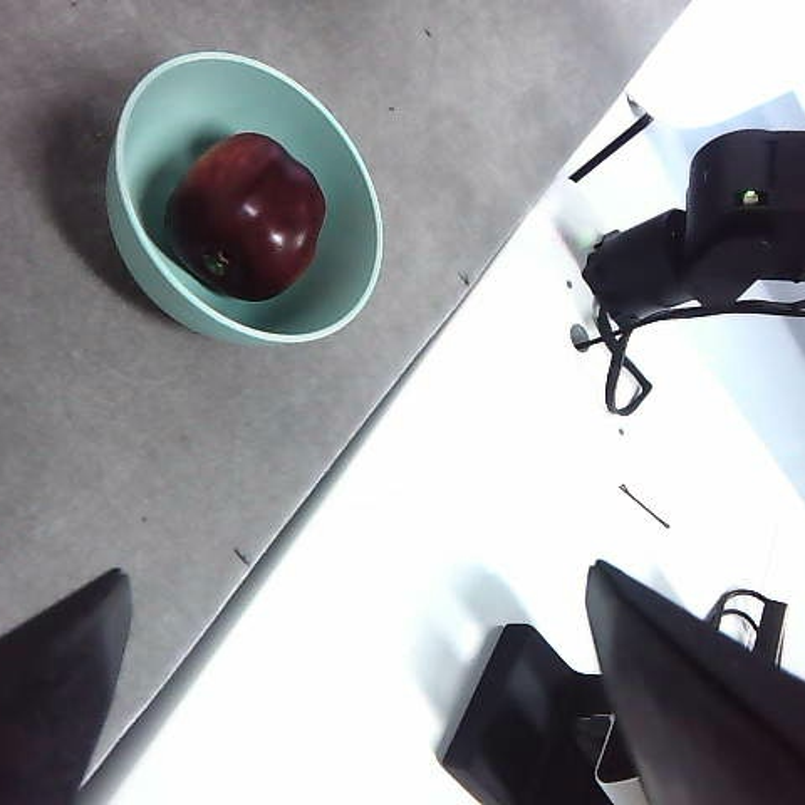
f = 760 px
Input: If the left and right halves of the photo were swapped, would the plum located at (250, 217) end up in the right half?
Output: yes
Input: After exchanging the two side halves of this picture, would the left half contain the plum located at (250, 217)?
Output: no
